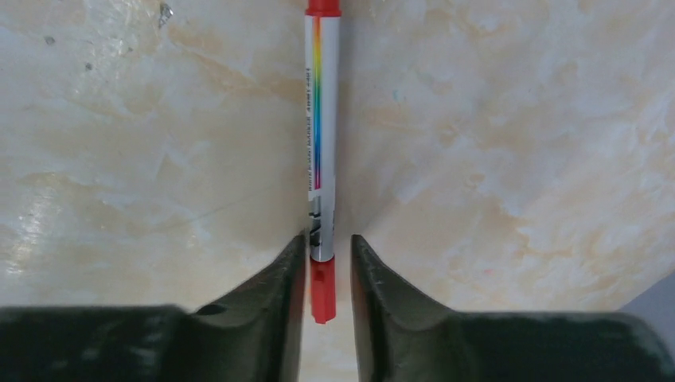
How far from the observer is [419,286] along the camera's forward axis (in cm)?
18.5

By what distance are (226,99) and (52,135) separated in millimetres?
56

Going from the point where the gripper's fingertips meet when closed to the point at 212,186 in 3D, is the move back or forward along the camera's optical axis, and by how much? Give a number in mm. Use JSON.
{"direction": "back", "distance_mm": 20}

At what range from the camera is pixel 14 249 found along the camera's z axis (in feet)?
0.42

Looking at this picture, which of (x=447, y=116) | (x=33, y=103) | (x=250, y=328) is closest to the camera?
(x=250, y=328)

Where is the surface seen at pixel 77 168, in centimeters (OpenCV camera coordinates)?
(-8.9, -0.9, 11.6)

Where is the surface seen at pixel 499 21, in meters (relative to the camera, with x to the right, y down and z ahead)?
(0.055, -0.058, 0.115)

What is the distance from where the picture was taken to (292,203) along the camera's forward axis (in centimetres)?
14.0

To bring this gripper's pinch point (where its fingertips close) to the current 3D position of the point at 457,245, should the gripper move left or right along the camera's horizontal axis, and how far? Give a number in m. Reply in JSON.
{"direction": "right", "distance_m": 0.064}

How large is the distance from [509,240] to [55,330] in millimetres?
186

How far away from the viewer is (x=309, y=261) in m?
0.15

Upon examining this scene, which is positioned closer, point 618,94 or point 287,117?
point 287,117

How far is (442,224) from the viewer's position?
0.16 meters

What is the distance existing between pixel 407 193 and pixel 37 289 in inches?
6.23

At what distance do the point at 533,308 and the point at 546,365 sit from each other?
0.23 m

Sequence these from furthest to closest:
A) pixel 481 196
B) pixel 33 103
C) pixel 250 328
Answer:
1. pixel 481 196
2. pixel 33 103
3. pixel 250 328

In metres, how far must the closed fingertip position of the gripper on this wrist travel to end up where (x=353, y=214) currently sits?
0.02

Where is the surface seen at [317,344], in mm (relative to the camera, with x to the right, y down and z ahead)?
(-12, 87, 196)

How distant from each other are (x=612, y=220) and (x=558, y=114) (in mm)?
88

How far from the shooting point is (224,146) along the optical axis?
0.12 meters

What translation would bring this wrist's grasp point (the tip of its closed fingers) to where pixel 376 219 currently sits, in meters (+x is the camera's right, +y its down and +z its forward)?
(0.021, -0.009, 0.004)

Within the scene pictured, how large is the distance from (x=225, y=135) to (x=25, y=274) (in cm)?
10.0

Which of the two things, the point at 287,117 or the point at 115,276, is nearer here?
the point at 287,117

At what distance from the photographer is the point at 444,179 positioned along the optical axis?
0.485 feet

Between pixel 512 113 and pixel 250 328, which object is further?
pixel 512 113

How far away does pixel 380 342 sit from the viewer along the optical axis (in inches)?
2.54

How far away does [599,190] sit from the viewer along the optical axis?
170 mm
